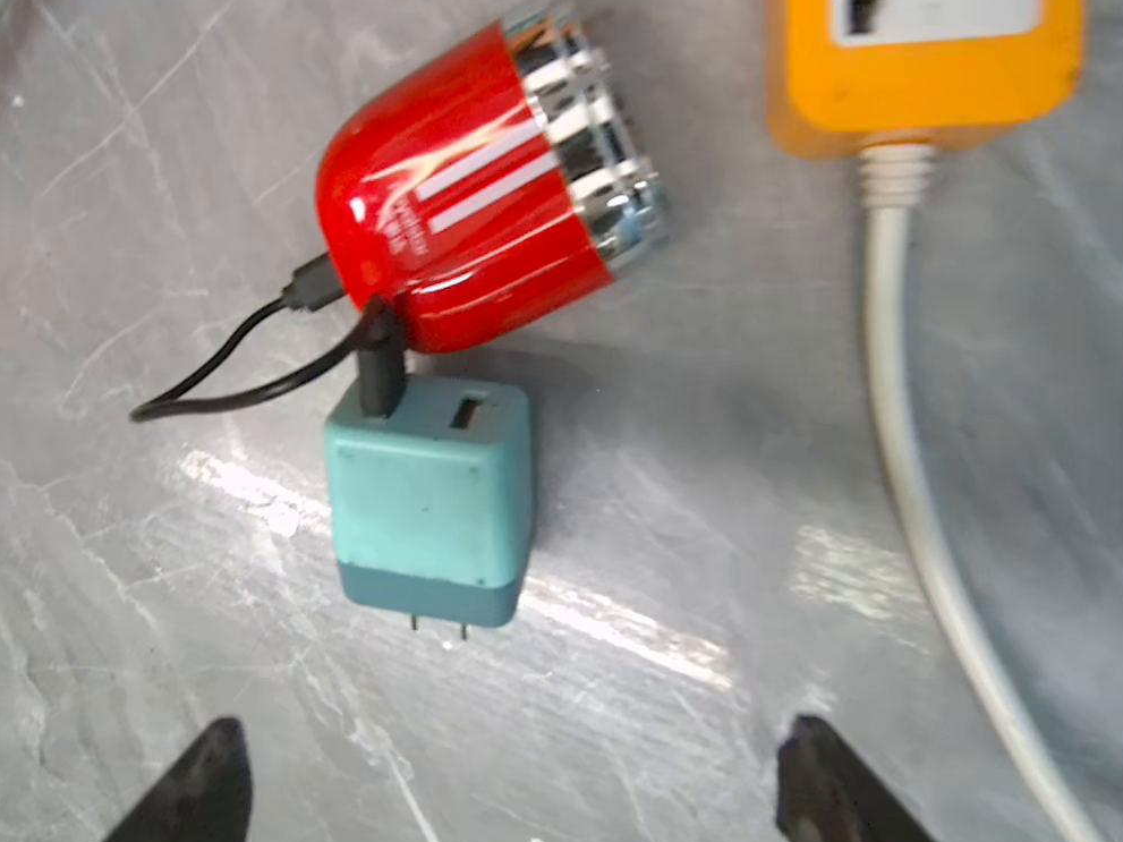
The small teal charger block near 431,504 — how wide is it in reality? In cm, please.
~4.3cm

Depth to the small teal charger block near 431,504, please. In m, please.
~0.156m

